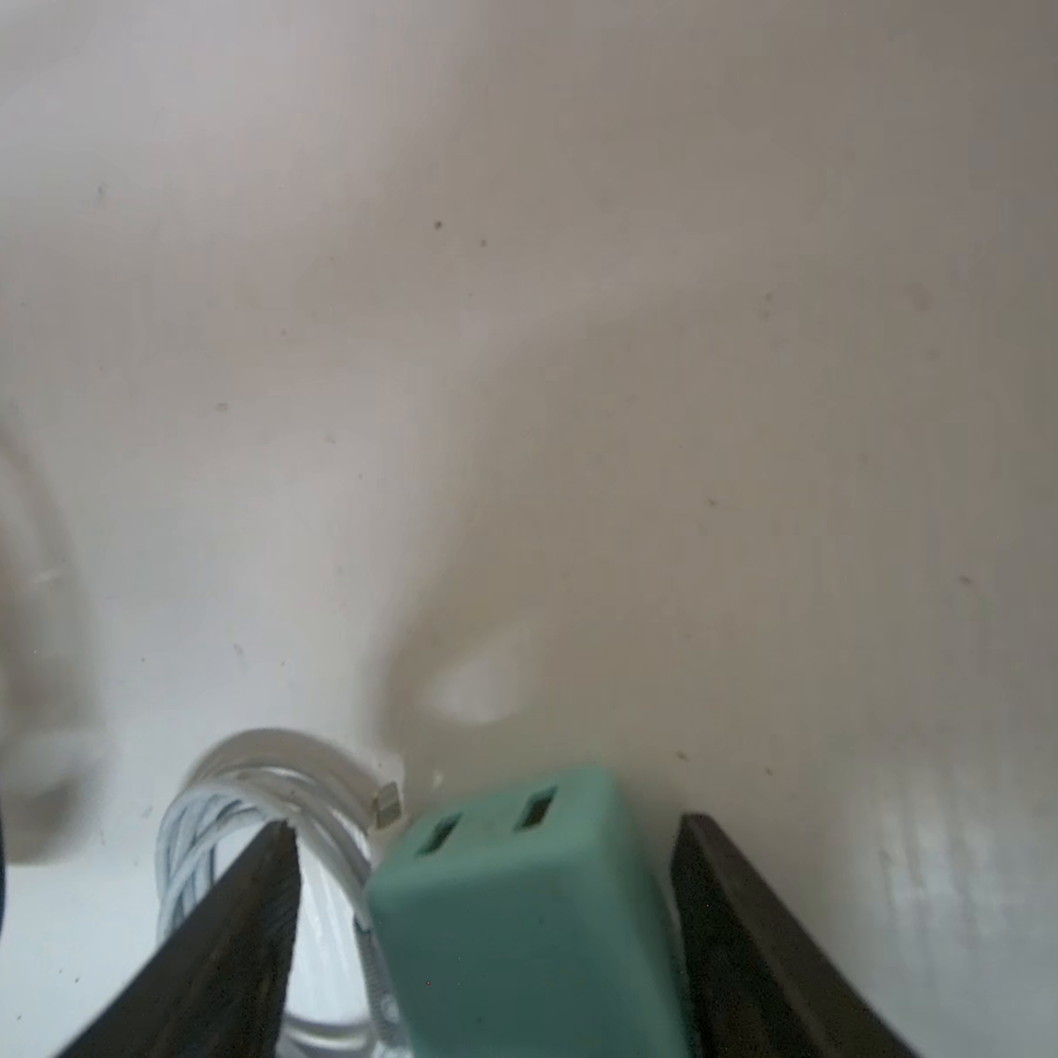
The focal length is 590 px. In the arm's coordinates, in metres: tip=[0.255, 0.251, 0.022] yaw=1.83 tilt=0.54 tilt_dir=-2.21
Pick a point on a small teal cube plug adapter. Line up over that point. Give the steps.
Small teal cube plug adapter: at (523, 917)
Going straight down, the gripper lands at: (477, 855)
Offset right in the image ≈ 0.012 m
Offset up in the image ≈ 0.005 m, after correcting for the viewing angle (in raw pixels, the point is below the landing spot)
Image right, in the arm's axes = (cos(yaw), sin(yaw)) = (cos(1.83), sin(1.83)) = (-0.256, 0.967)
Image up, in the arm's axes = (-sin(yaw), cos(yaw)) = (-0.967, -0.256)
Move = offset right × image right + offset up × image up = 0.012 × (-0.256, 0.967) + 0.005 × (-0.967, -0.256) = (-0.008, 0.010) m
Target = tip + move = (0.255, 0.251) + (-0.008, 0.010) = (0.247, 0.261) m
Length of the move = √((-0.008)² + 0.010²) = 0.013 m
Already lined up (within 0.02 m)? 0.013 < 0.02, so yes
